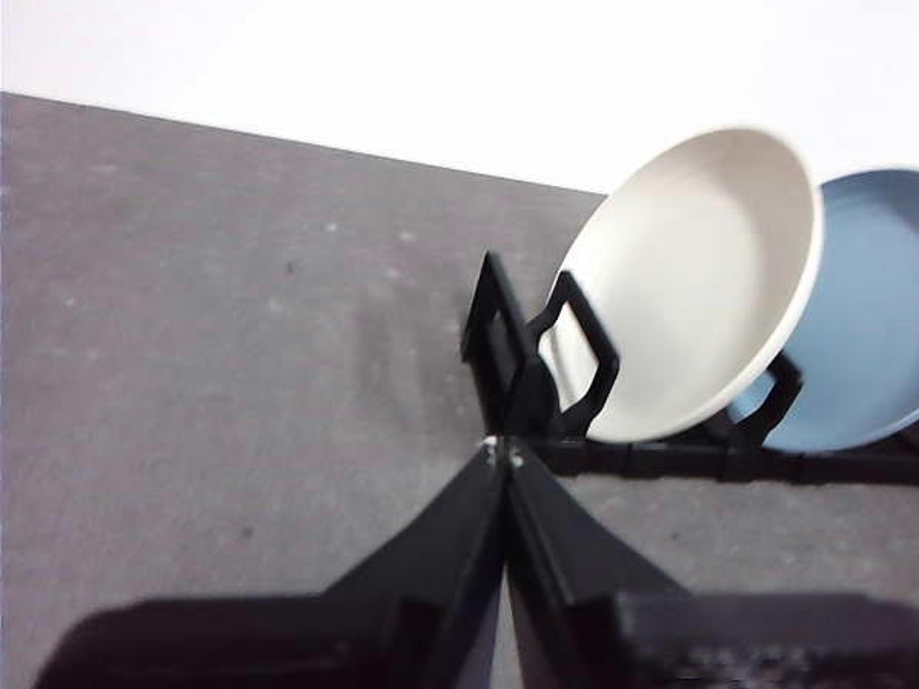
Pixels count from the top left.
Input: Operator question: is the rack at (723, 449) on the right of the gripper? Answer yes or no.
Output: yes
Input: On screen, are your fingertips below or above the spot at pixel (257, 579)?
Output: above
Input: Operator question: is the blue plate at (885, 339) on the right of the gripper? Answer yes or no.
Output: yes
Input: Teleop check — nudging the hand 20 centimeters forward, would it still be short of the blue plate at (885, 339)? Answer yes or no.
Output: yes
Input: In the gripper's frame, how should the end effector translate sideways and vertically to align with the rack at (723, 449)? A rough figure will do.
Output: right: 13 centimeters; down: 15 centimeters
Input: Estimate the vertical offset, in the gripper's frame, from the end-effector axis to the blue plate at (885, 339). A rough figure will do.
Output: down: 9 centimeters
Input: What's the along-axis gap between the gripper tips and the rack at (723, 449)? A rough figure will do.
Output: about 26 centimeters
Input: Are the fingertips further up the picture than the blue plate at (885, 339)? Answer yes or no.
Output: no
